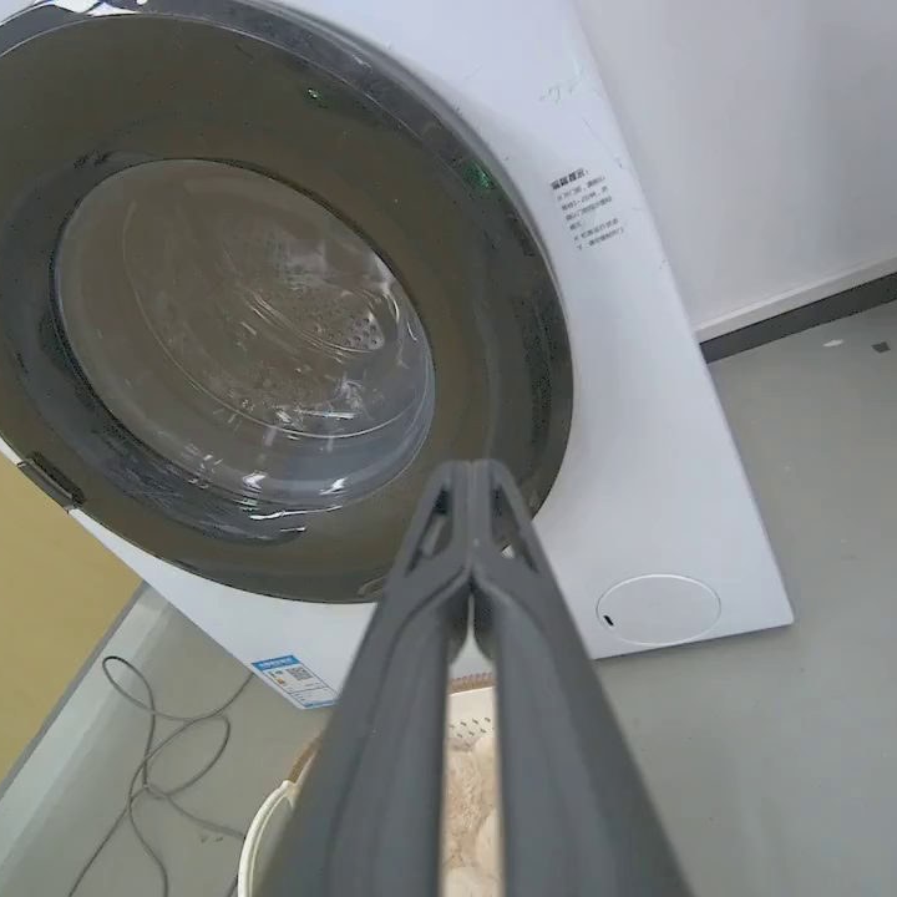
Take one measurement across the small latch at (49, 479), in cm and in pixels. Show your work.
Real size ≈ 5.8 cm
Opposite edges: (27, 459), (78, 506)
Apparent size = sqrt((78 - 27)^2 + (506 - 459)^2) = 69 px
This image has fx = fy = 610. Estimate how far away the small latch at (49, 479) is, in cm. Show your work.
Distance from the camera = focal length * real size / apparent size = 610 * 5.8 / 69 = 51.3 cm
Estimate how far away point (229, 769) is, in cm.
84.1
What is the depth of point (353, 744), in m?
0.062
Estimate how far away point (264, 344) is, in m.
0.520
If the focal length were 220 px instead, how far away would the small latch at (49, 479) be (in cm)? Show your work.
Distance from the camera = focal length * real size / apparent size = 220 * 5.8 / 69 = 18.5 cm
